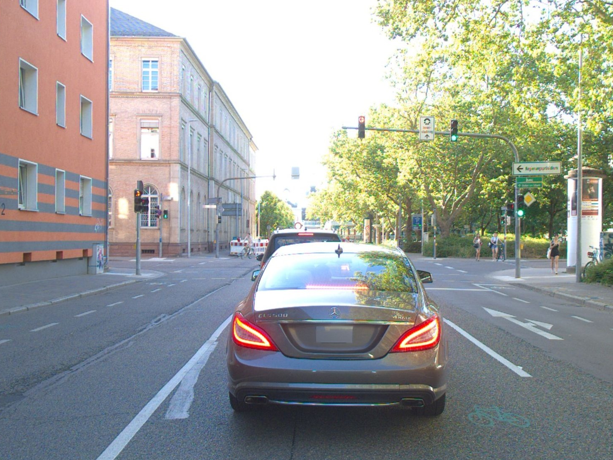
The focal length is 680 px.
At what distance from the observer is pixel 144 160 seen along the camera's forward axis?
44.7 meters

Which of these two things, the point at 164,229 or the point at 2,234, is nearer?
the point at 2,234

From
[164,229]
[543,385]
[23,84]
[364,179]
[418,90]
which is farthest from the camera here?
[364,179]

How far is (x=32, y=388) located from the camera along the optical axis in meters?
7.19

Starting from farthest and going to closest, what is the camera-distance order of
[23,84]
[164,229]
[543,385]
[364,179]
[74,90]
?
[364,179] > [164,229] > [74,90] > [23,84] > [543,385]

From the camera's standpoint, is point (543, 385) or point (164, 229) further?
point (164, 229)

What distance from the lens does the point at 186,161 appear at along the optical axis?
47148mm

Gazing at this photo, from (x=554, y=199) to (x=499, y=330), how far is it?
49804 millimetres

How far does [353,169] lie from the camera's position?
233 feet

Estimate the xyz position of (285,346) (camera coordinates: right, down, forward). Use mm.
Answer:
(-158, 818, 5006)

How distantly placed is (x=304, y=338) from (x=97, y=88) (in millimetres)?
23655

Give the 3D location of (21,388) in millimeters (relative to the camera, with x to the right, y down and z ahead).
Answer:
(-2978, 1579, 7182)

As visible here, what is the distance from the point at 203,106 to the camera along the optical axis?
177 ft

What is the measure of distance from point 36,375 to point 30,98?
14854mm

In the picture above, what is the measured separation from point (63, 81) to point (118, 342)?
15.1 metres

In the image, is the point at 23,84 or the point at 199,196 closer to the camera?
the point at 23,84

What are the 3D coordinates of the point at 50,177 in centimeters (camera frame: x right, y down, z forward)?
(-806, -158, 2167)

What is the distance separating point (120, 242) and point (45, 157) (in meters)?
23.7

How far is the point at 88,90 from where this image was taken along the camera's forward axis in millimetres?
25254

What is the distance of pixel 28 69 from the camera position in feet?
67.7

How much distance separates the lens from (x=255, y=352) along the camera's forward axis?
4.99m

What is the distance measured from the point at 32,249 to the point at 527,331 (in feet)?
49.0

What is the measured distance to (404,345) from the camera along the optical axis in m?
4.93
